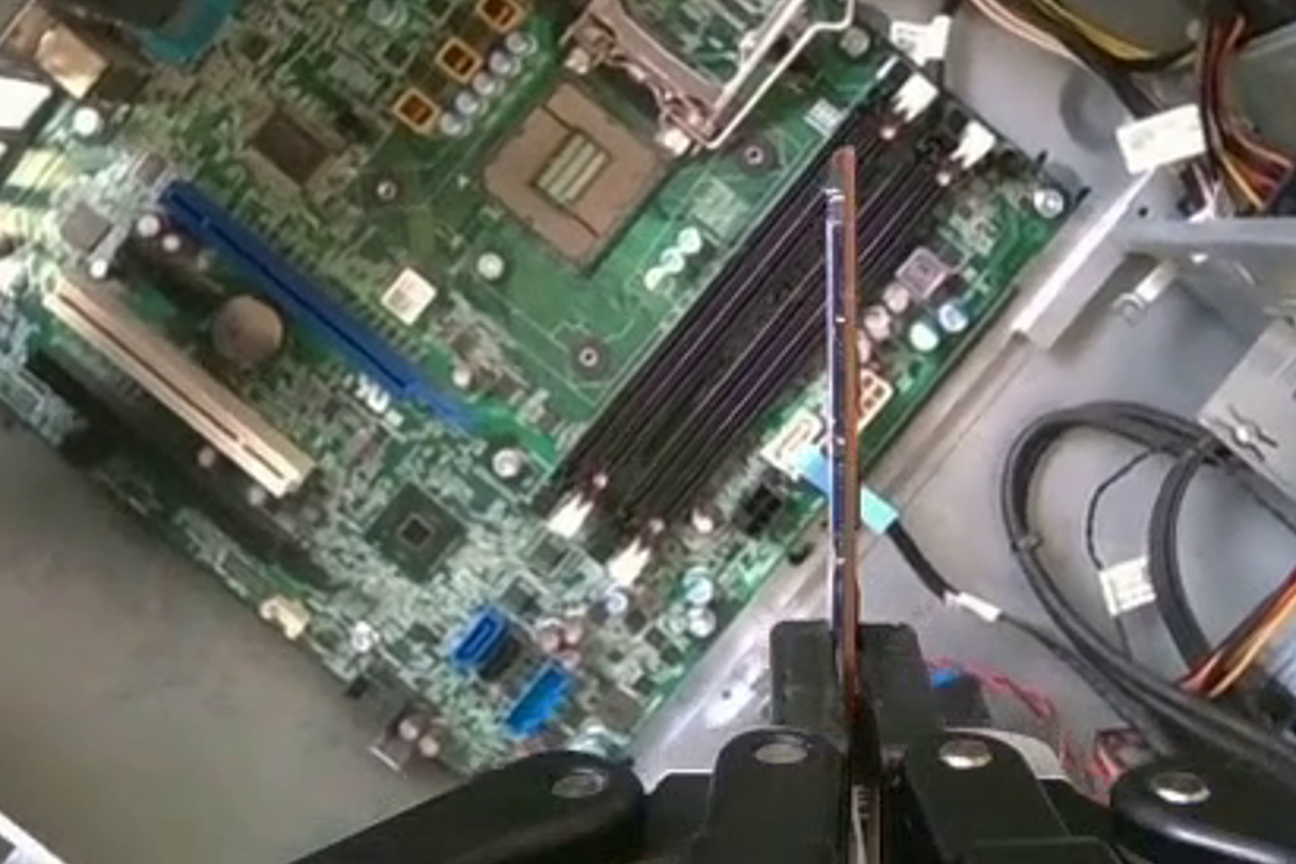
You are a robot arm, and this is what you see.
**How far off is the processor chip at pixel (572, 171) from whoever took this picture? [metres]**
0.355 metres

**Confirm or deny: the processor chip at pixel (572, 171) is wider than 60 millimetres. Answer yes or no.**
No

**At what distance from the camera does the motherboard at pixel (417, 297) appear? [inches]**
14.1 inches

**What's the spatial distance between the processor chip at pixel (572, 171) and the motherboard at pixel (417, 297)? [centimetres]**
5.8 centimetres

